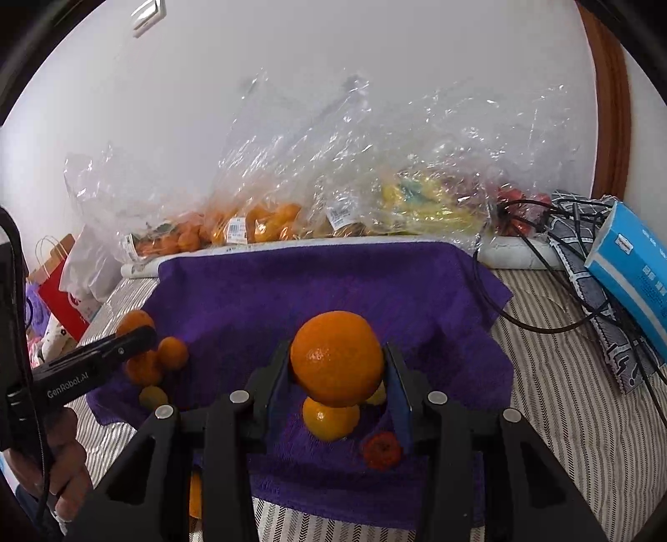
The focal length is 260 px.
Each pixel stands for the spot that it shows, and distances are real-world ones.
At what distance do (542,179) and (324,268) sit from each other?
1.029 ft

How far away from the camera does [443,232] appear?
223 millimetres

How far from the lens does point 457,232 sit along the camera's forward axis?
21.6 centimetres

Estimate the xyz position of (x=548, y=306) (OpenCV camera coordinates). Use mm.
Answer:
(197, 22, 181)

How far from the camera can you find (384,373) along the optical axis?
0.102 metres

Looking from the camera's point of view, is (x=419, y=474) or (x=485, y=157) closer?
(x=419, y=474)

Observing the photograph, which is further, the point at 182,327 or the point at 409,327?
the point at 182,327

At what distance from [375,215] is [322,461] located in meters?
0.221

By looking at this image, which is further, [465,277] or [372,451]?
[465,277]

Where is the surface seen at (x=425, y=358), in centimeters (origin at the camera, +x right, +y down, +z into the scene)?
(6.0, 5.2, 16.4)

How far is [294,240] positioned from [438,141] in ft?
0.646

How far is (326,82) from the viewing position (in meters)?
0.280

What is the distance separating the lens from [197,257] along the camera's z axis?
287 millimetres

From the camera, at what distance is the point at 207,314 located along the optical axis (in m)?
0.252

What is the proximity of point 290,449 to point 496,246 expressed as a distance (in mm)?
241

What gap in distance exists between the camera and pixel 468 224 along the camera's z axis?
212 mm

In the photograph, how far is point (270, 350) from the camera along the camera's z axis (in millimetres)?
205

